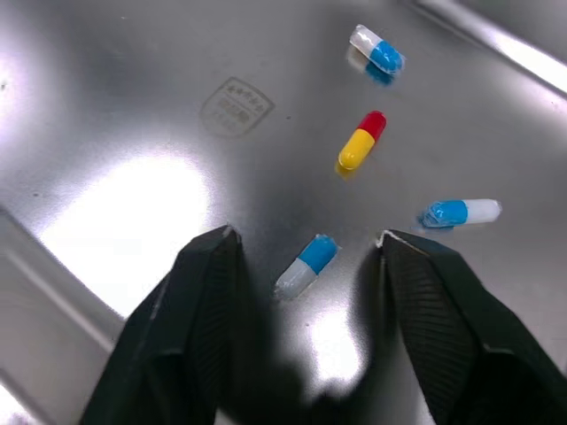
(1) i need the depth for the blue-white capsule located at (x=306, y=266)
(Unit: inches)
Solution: 3.9 inches
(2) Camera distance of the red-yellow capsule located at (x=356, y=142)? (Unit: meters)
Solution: 0.111 meters
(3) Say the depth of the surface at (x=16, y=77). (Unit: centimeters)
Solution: 11.7 centimeters
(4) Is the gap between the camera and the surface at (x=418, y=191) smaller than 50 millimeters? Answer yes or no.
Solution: no
